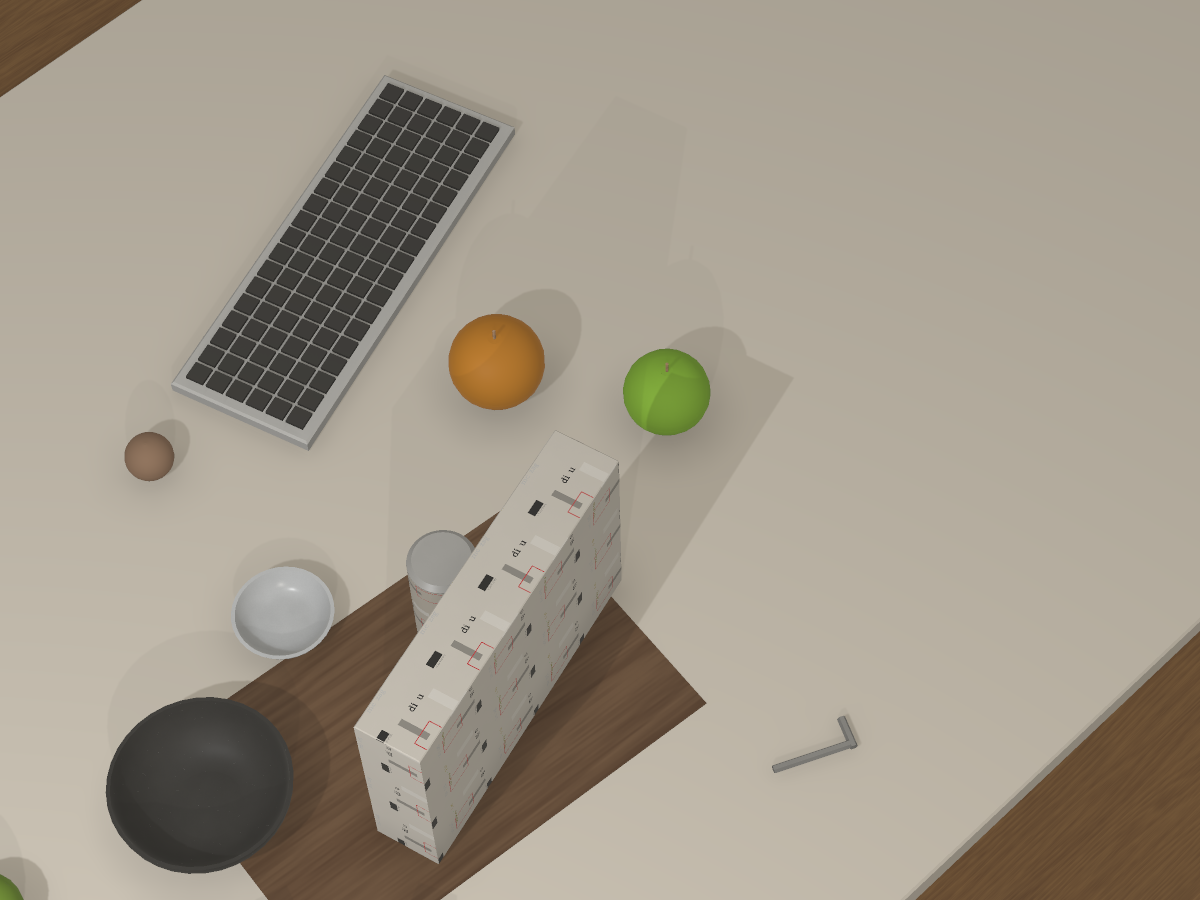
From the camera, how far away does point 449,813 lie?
1.953 m

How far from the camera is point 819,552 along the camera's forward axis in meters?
2.117

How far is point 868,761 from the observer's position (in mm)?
2026

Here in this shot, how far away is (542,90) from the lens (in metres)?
2.355

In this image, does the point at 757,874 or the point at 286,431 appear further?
the point at 286,431

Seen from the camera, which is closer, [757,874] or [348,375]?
[757,874]

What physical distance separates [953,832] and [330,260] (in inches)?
27.93

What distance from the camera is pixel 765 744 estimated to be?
203.4cm

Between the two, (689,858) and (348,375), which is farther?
(348,375)

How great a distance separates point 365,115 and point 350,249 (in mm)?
143

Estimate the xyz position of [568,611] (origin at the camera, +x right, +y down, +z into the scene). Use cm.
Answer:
(-2.4, 12.1, 200.3)

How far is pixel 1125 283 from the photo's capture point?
2.241 metres

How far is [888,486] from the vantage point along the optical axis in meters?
2.146

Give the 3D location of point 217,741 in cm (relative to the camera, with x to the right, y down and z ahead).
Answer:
(-29.1, 22.2, 203.0)

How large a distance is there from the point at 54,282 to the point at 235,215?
16.4 centimetres

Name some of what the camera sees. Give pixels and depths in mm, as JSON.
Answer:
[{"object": "box", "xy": [493, 647], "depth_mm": 1870}, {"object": "bowl", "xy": [282, 612], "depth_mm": 2093}]

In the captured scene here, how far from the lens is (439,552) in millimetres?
1970

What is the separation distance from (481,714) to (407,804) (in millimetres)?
84
